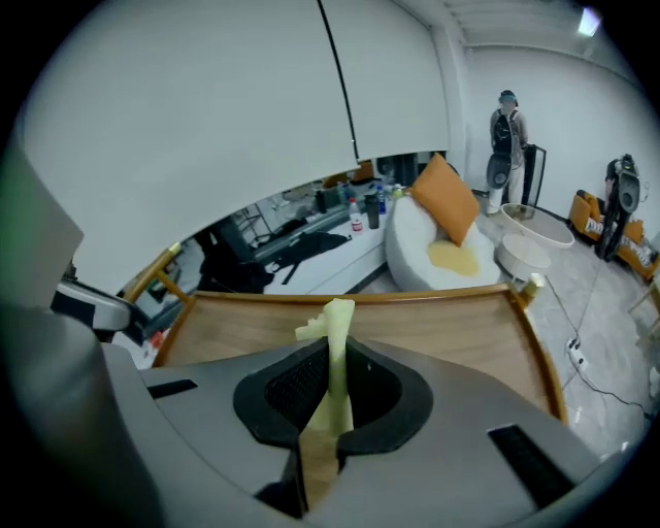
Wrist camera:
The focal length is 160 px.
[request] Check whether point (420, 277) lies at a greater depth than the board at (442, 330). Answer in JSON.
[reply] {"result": true}
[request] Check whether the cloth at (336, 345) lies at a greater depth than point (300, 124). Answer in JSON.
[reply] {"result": false}
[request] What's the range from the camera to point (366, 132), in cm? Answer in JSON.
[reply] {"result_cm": 81.5}
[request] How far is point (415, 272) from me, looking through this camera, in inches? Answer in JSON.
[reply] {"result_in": 26.0}
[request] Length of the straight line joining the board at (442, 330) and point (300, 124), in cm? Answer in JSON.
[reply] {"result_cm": 92.7}
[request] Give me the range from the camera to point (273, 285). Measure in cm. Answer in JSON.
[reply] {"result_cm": 74.0}
